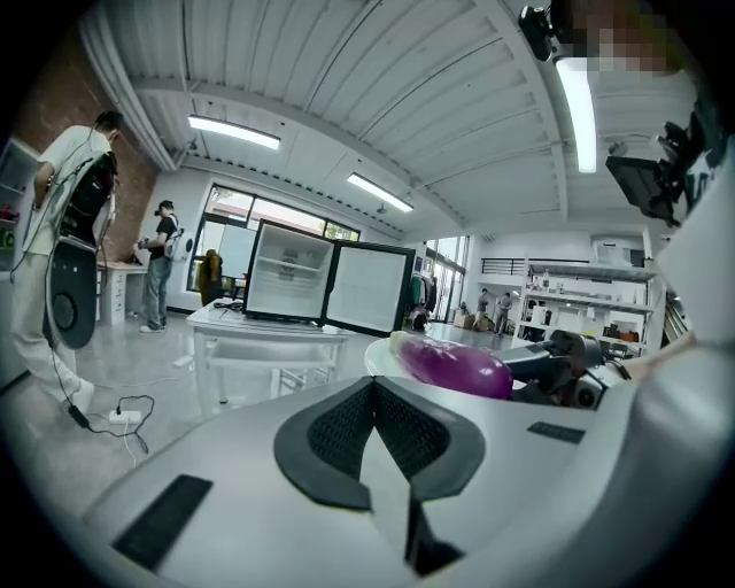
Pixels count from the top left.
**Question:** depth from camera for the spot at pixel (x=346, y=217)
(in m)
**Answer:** 4.061 m

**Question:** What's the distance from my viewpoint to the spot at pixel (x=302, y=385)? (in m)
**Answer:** 1.528 m

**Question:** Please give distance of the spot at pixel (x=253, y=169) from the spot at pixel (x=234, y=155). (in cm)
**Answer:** 47.8 cm

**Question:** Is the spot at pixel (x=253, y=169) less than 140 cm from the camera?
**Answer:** nope

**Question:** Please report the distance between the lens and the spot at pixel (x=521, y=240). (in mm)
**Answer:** 3408 mm

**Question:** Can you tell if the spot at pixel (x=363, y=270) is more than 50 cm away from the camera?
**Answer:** yep

